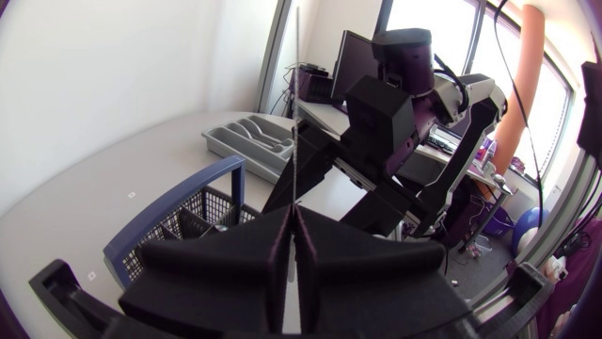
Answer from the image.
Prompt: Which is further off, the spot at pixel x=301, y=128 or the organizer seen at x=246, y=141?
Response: I think the organizer seen at x=246, y=141.

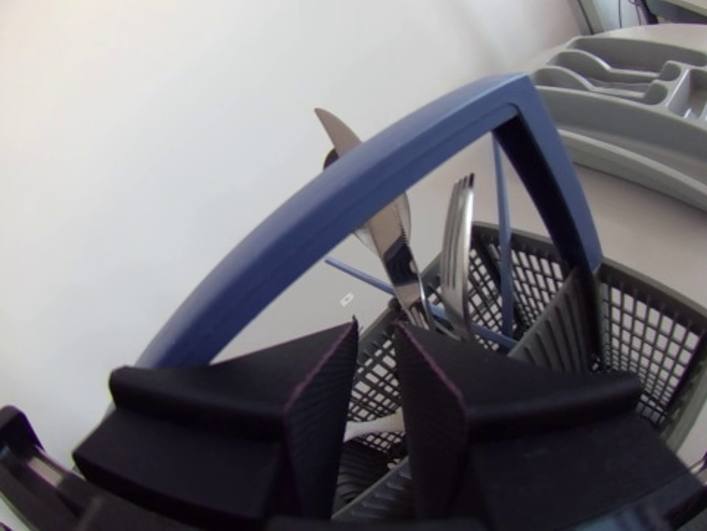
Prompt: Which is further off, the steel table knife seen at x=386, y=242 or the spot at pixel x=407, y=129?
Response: I think the steel table knife seen at x=386, y=242.

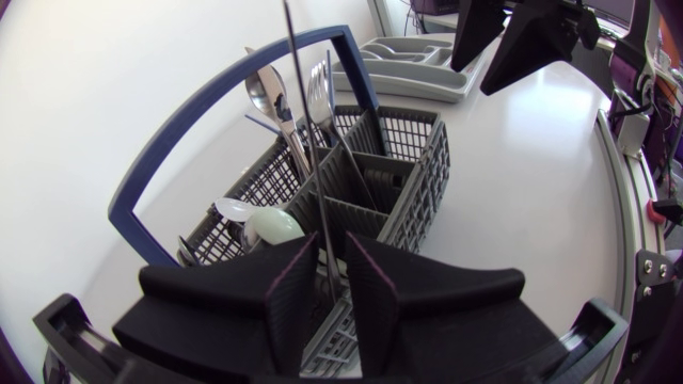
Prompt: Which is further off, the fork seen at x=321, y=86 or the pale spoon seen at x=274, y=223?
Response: I think the fork.

